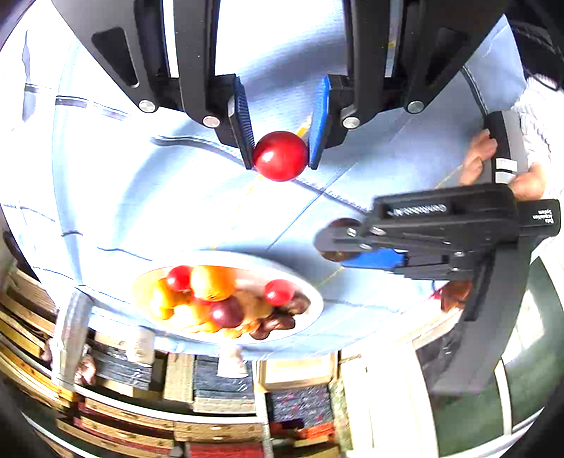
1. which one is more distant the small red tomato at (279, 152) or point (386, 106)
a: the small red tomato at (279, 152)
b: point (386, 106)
a
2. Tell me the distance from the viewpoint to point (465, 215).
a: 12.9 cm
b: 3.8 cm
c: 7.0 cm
c
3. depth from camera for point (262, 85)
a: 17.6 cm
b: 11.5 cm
b
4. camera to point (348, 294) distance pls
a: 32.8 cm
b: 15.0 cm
a
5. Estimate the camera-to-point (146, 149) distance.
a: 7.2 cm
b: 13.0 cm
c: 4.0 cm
b
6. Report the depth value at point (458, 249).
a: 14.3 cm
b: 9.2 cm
b
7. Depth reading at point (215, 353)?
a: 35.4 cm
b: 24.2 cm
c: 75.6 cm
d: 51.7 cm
d
